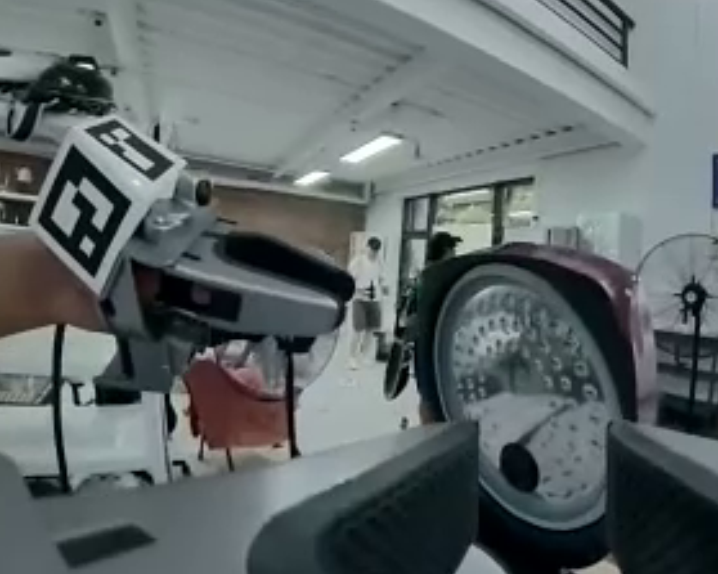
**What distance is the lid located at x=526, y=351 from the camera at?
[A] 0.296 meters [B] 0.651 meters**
A

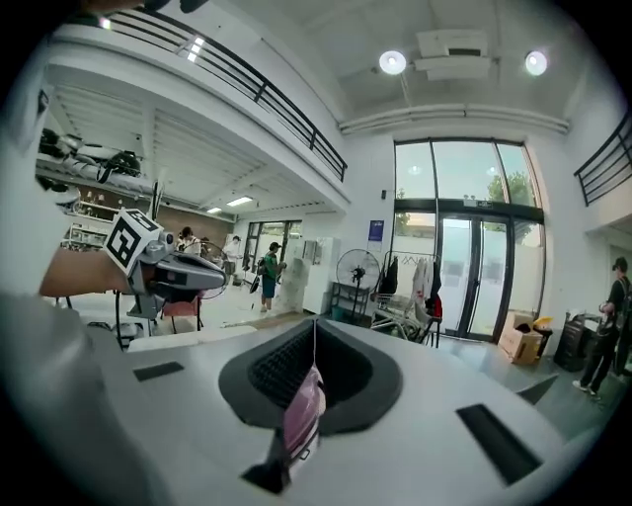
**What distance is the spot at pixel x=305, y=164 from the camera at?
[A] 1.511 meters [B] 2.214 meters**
B

